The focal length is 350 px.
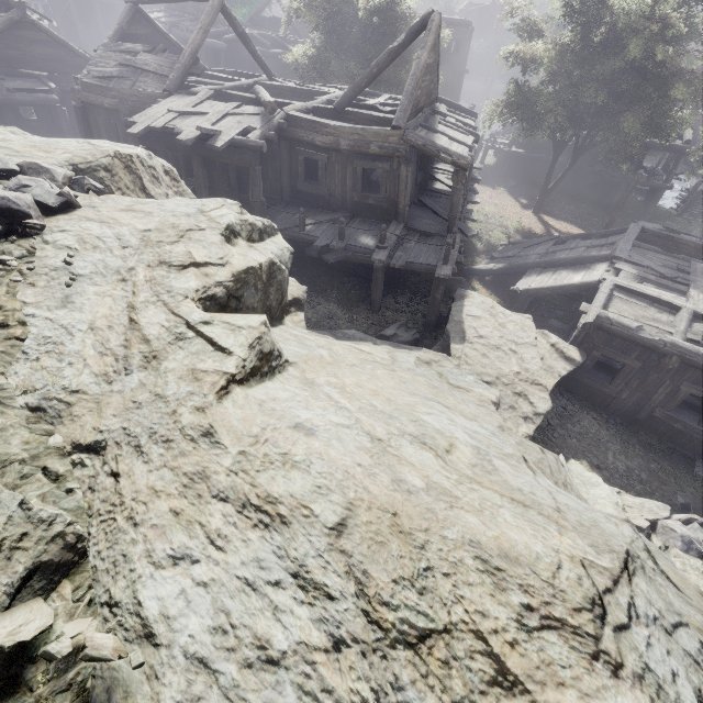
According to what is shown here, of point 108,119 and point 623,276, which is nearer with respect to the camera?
point 623,276

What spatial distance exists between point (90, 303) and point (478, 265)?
17.4 meters

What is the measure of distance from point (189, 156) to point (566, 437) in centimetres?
1771

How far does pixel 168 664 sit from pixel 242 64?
134ft

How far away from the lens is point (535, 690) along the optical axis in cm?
162

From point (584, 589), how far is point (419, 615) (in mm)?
974

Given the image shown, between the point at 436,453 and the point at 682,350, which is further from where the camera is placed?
the point at 682,350

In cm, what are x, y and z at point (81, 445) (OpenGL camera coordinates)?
(-186, -65, -242)

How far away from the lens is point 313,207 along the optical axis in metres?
14.4

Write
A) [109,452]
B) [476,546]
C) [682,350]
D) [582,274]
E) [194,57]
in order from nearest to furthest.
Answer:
[476,546]
[109,452]
[682,350]
[582,274]
[194,57]

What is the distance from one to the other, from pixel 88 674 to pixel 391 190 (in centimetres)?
1402

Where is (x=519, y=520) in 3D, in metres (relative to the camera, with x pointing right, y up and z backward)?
(1.05, -1.06, -2.21)

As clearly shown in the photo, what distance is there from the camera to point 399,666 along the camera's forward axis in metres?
1.62

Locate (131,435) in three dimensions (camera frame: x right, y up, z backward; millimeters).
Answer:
(-1528, -583, -2439)

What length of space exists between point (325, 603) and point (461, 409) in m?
2.49

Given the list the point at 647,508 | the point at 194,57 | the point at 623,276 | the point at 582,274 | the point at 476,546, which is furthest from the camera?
the point at 194,57

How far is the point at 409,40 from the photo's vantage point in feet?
43.3

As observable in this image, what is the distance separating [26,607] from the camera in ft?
5.24

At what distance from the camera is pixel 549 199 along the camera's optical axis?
28.0m

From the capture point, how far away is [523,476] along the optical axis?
2770 millimetres

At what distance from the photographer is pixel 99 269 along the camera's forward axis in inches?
149

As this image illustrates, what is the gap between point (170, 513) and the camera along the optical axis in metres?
2.05

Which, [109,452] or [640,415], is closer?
[109,452]
